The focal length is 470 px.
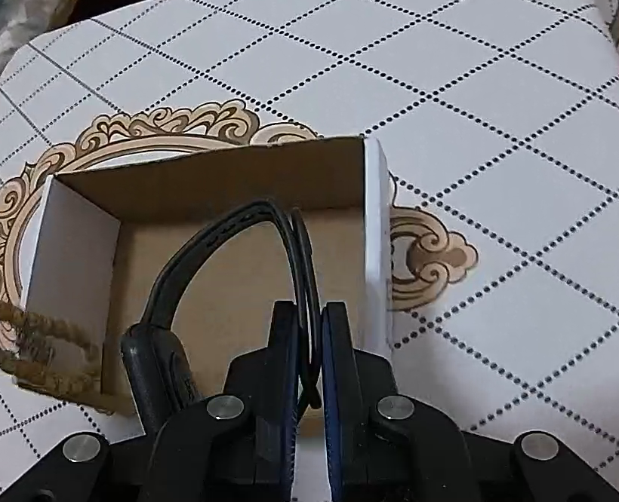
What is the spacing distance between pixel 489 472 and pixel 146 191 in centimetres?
22.3

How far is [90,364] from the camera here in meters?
0.251

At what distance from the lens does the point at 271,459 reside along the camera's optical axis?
7.1 centimetres

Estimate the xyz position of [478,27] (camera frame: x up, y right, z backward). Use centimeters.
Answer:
(14.5, 11.3, -26.8)

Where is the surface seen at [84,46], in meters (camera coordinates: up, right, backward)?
(0.185, -0.210, -0.366)

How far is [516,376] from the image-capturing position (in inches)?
8.16

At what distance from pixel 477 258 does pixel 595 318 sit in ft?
0.235

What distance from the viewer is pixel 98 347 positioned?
10.22 inches

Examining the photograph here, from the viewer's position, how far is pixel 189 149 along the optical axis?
11.61 inches

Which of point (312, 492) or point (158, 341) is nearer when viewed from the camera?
point (158, 341)

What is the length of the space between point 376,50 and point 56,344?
0.868 ft

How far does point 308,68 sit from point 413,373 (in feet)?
0.659

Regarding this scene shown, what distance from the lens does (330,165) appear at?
21.0cm

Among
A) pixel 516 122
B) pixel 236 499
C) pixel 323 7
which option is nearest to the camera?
pixel 236 499

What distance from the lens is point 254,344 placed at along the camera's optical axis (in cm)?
24.3

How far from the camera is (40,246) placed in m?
0.218

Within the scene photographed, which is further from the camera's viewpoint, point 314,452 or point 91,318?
point 91,318

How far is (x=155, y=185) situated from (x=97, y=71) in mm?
191

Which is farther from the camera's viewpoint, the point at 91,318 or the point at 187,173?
the point at 91,318

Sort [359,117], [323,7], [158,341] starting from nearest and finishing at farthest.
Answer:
[158,341]
[359,117]
[323,7]

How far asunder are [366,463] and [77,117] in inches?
14.22

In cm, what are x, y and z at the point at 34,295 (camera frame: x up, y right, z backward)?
(-2.7, -14.3, -21.3)

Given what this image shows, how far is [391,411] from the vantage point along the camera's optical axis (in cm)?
7.8
